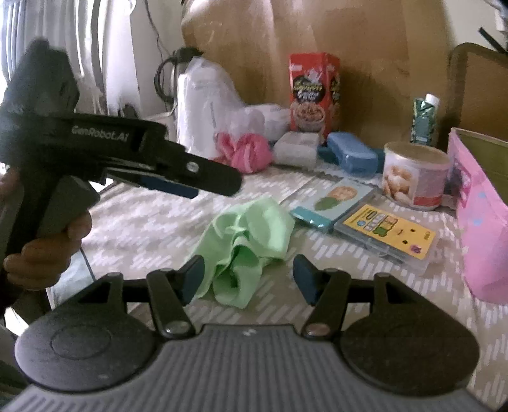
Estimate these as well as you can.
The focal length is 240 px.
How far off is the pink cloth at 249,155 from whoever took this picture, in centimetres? approx. 31.4 cm
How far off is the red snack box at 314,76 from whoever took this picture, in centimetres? approx. 39.0 cm
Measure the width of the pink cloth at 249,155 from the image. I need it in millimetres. approx. 73 mm
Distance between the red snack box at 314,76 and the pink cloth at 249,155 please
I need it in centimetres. approx. 23.0 cm
